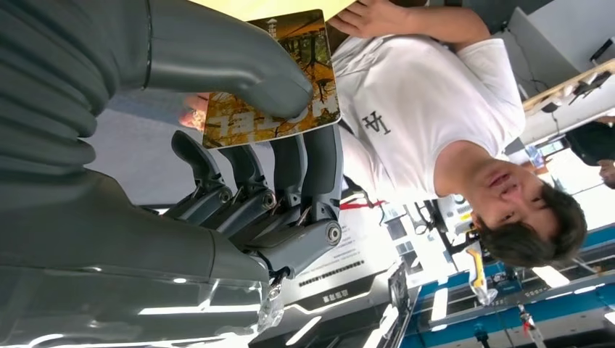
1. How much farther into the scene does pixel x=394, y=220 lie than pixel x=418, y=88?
4.924 m
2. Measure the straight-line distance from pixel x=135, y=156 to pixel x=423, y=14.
1.924 m
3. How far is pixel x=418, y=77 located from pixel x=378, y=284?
5.364 m
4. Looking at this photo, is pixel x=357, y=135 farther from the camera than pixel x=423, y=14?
yes
